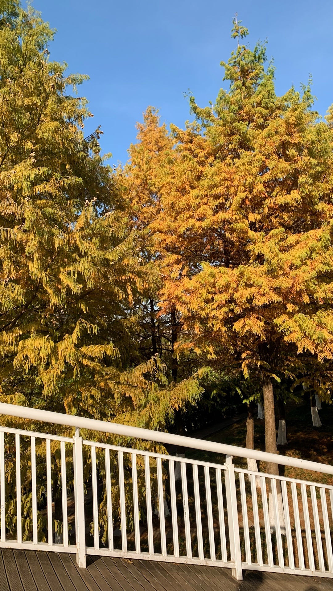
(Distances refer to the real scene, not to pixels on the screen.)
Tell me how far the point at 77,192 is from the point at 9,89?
2217 millimetres

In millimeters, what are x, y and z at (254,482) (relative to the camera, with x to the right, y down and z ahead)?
(625, 1324, 2773)

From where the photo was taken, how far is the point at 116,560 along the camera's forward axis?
2.85 meters

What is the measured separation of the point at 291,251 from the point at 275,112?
349 cm

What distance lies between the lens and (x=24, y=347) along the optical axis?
5109 millimetres

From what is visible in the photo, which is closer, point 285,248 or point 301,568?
point 301,568

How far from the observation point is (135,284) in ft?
20.4

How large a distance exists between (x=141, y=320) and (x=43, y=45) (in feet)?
19.3

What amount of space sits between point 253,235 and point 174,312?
109 inches

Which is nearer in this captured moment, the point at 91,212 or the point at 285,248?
the point at 91,212

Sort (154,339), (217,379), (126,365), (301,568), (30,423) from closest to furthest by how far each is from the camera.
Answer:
1. (301,568)
2. (30,423)
3. (126,365)
4. (154,339)
5. (217,379)

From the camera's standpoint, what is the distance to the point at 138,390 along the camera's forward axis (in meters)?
5.75

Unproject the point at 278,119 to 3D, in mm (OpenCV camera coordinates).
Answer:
(2167, -3408, 7586)

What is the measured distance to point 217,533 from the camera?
28.1 ft

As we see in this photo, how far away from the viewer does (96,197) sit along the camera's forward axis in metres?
8.10

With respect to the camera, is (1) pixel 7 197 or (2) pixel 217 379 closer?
(1) pixel 7 197

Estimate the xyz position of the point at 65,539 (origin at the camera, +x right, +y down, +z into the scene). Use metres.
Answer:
(-0.69, 1.66, 2.67)

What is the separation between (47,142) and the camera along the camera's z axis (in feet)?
20.4

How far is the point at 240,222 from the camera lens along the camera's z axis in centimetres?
766

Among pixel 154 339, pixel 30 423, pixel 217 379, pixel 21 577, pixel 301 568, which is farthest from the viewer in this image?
pixel 217 379

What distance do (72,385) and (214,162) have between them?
205 inches

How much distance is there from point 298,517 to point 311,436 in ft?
51.2

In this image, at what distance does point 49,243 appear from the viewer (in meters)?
5.11
